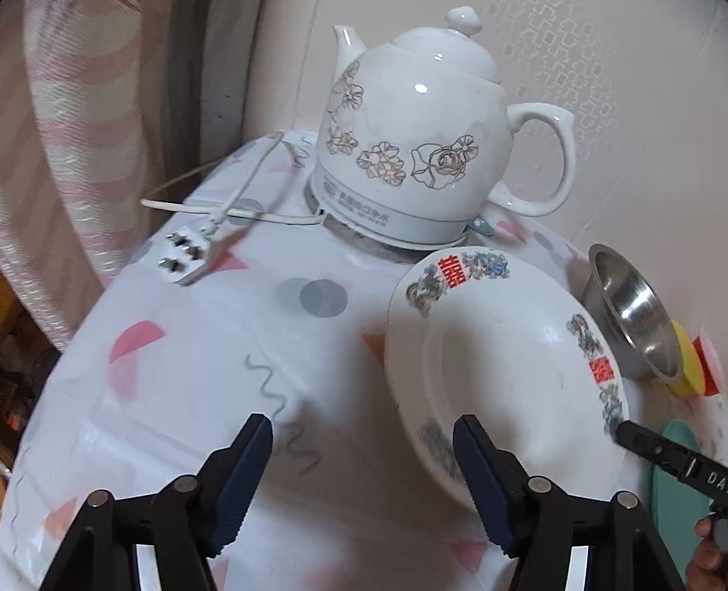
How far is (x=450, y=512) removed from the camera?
0.461 ft

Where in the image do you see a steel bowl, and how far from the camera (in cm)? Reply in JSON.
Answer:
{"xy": [629, 311], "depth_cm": 30.1}

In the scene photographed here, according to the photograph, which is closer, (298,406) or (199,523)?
(199,523)

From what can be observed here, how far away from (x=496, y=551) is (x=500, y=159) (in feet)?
0.83

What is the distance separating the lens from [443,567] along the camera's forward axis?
0.391ft

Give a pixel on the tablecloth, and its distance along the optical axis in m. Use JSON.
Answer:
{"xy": [206, 386], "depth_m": 0.153}

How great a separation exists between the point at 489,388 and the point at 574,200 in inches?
11.77

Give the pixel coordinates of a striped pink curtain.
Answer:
(64, 148)

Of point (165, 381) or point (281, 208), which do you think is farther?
point (281, 208)

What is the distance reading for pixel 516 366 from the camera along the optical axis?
215mm

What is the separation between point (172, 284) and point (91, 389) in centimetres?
8.6

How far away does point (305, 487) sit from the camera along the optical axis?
0.14 metres

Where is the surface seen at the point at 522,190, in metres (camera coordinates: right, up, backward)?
(0.194, 0.135, -0.354)

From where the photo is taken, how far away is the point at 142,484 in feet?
0.36

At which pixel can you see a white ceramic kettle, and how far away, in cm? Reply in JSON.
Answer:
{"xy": [418, 132], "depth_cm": 17.9}

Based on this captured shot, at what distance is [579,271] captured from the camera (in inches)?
13.39

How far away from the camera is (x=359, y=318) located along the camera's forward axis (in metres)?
0.21

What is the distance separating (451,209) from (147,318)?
21.4 centimetres

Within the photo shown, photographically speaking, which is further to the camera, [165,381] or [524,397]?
[524,397]

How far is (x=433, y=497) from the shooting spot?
0.474ft

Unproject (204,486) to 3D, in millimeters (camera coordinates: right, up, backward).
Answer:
(-42, -48, -66)
